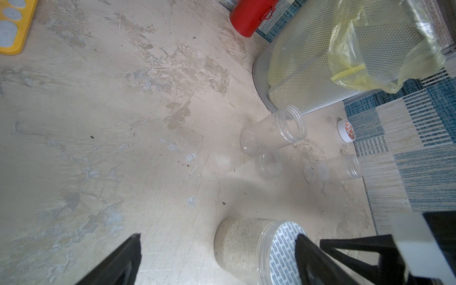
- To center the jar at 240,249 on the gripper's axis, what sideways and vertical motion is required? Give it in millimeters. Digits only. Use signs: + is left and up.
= (-27, -131)
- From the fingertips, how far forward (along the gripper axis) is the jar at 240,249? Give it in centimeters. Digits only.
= 6.5
